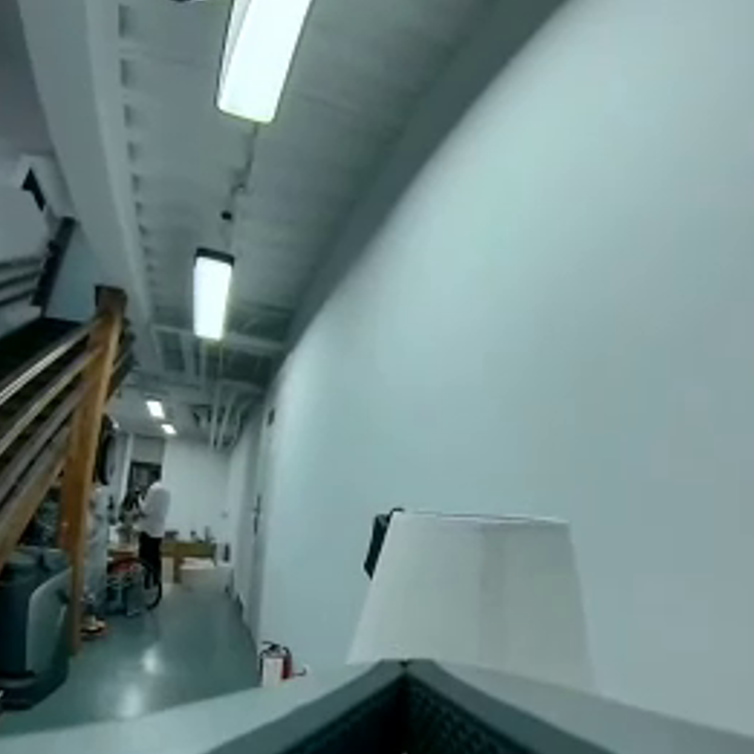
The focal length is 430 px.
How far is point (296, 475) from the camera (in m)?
2.18
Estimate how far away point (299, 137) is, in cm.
158.5
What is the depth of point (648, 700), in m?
0.39
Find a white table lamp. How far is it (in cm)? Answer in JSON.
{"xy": [466, 593], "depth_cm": 26.2}
